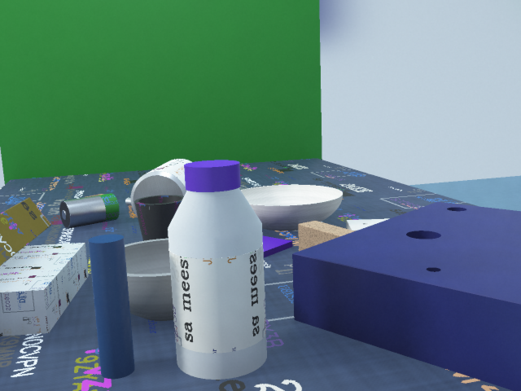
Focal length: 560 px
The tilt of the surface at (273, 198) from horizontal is 52°.
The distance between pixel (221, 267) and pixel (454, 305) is 122 mm.
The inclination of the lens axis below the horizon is 10°.
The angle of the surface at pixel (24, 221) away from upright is 32°.
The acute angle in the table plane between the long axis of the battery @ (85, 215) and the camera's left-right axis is 40°.
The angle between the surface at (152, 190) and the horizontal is 90°.
